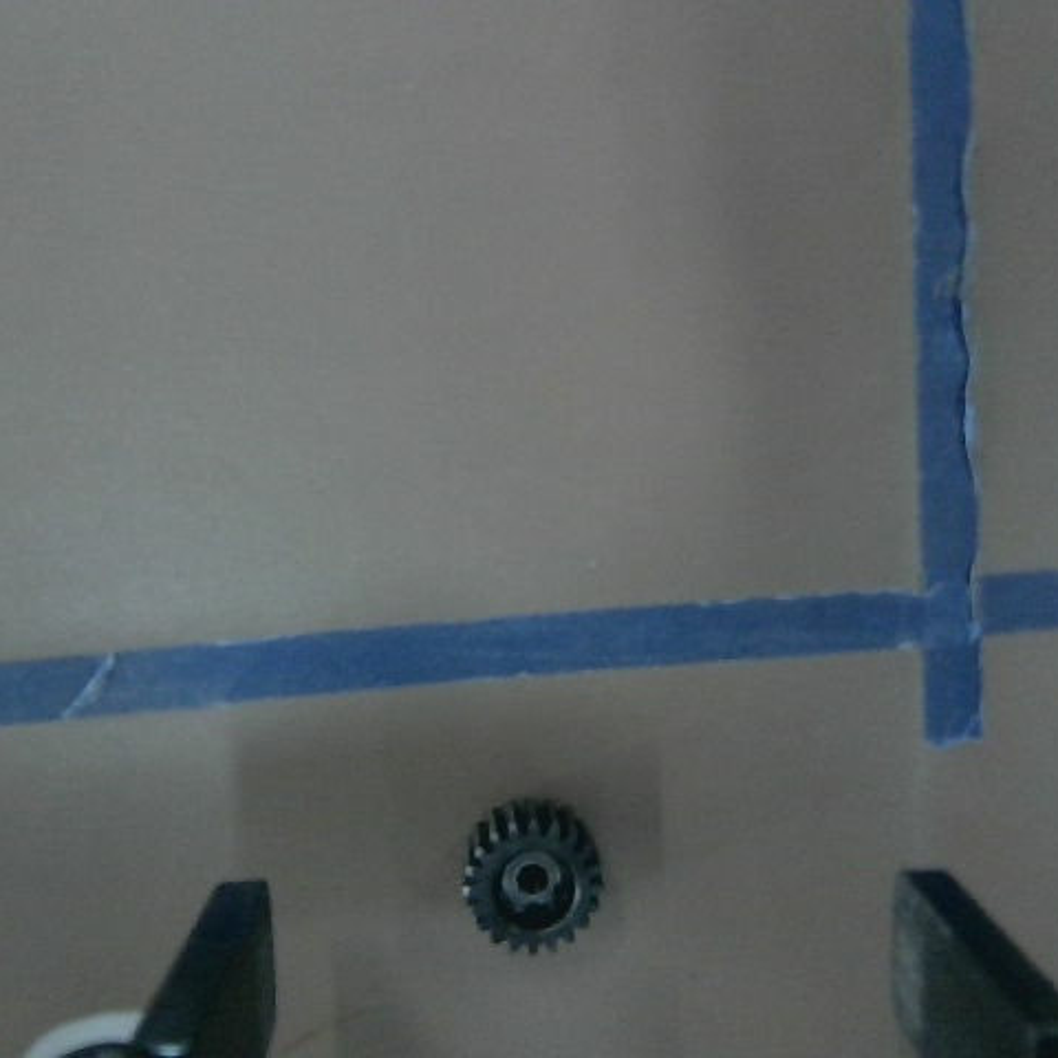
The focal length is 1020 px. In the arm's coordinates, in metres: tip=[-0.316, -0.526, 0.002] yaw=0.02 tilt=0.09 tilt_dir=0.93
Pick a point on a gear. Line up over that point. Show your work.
Gear: pixel (536, 869)
Where the gripper would land: (572, 892)
Gap right in the image ≈ -0.006 m
Gap up in the image ≈ 0.003 m
Image right, in the arm's axes = (cos(yaw), sin(yaw)) = (cos(0.02), sin(0.02)) = (1.000, 0.020)
Image up, in the arm's axes = (-sin(yaw), cos(yaw)) = (-0.020, 1.000)
Move = gap right · image right + gap up · image up = -0.006 · (1.000, 0.020) + 0.003 · (-0.020, 1.000) = (-0.006, 0.003) m
New position = tip + move = (-0.316, -0.526) + (-0.006, 0.003) = (-0.322, -0.523) m
Length of the move = √((-0.006)² + 0.003²) = 0.007 m
Lined up to begin with (within 0.02 m)? 0.007 < 0.02, so yes
